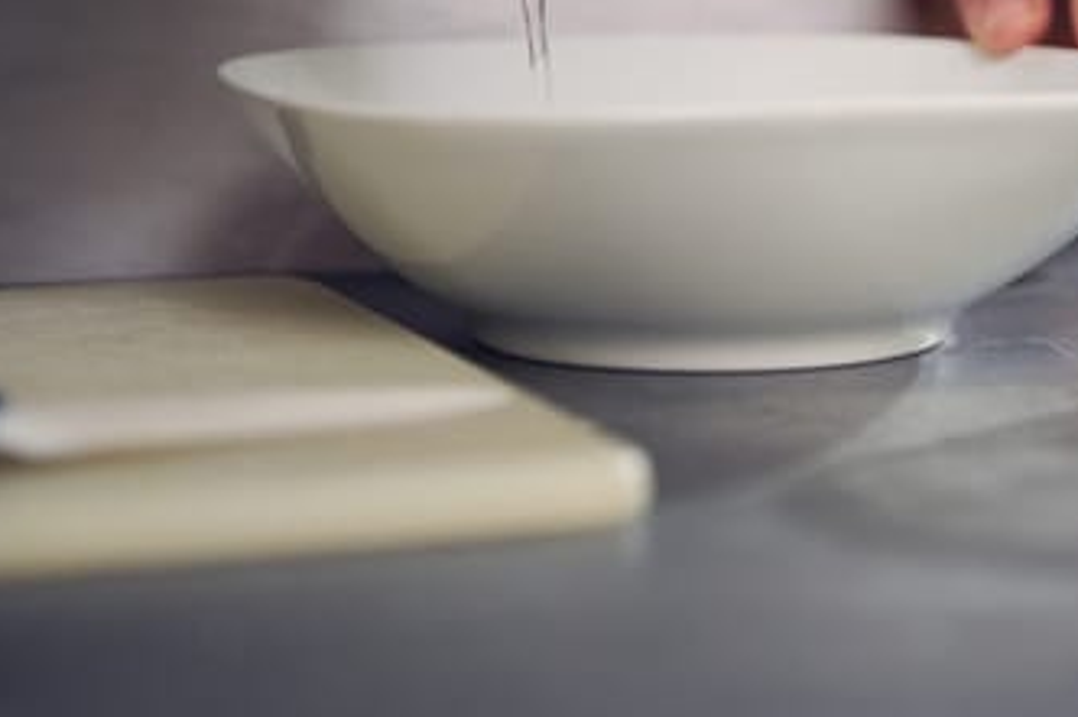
Operator: In this image, which is closer: the spot at pixel x=871, y=319 or the spot at pixel x=95, y=514? Reply in plain English.
Robot: Comparing how far the spot at pixel x=871, y=319 and the spot at pixel x=95, y=514 are from the camera, the nearer is the spot at pixel x=95, y=514.
Operator: Of the spot at pixel x=73, y=462 and the bowl base, is the latter farther from the camera? Return a boolean.
Robot: true
Operator: The white ceramic bowl — depth? Roughly is fine. Reply in plain English.
Robot: The scene depth at the white ceramic bowl is 0.73 meters.
Operator: Can you measure the white ceramic bowl at pixel x=719, y=183 to the bowl base at pixel x=706, y=345? Roughly is fine. Reply in plain English.
Robot: Between the white ceramic bowl at pixel x=719, y=183 and the bowl base at pixel x=706, y=345, the distance is 0.05 meters.
Operator: i need the depth for the spot at pixel x=819, y=309
Roughly is fine. Reply in plain English.
Robot: Judging by eye, the spot at pixel x=819, y=309 is 0.76 meters from the camera.
